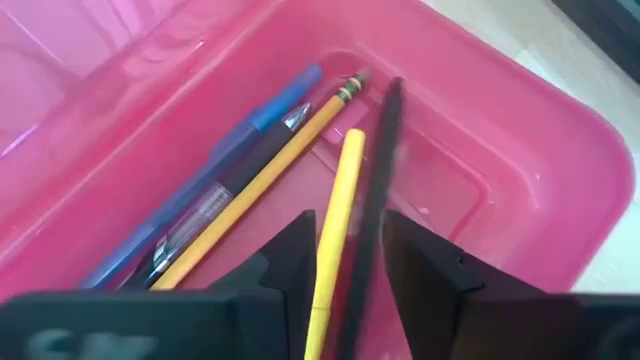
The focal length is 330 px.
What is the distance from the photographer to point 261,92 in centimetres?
14.5

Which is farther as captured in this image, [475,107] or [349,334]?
[475,107]

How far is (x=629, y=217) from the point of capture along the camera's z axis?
5.59 inches

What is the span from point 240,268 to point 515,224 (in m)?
0.123

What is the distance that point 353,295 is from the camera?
12.1cm

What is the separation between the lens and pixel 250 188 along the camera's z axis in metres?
0.135

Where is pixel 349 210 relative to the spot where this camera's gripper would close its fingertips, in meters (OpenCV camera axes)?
(0.001, -0.006, 0.016)

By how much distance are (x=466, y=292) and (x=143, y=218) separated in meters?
0.127

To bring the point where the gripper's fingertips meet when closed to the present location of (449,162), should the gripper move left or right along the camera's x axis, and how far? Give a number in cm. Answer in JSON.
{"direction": "right", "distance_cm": 4.8}

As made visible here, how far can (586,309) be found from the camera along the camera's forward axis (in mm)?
34

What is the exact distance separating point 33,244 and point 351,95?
14.5cm

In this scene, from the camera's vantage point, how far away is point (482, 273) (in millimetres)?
65

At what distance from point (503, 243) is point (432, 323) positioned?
8.4 cm

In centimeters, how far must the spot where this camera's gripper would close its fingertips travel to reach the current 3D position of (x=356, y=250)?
2.0

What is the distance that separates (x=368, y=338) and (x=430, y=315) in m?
0.063

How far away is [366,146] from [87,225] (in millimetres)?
122

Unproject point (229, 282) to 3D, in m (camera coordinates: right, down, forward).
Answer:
(-0.018, 0.020, 0.062)

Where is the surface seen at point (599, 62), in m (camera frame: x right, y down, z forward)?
(0.140, -0.058, 0.158)

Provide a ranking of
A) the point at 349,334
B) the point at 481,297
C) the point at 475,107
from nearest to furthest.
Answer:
the point at 481,297 → the point at 349,334 → the point at 475,107

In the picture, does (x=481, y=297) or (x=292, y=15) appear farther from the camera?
(x=292, y=15)

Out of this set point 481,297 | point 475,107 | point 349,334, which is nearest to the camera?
point 481,297

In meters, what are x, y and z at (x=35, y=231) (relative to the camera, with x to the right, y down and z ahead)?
(-0.115, 0.022, 0.128)

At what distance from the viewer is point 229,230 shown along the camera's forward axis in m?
0.135

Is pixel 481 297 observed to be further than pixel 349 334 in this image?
No

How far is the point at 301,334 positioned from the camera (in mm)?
81

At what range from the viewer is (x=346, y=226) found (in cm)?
12.4

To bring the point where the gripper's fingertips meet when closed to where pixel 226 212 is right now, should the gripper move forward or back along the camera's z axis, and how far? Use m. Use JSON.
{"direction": "forward", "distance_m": 0.024}
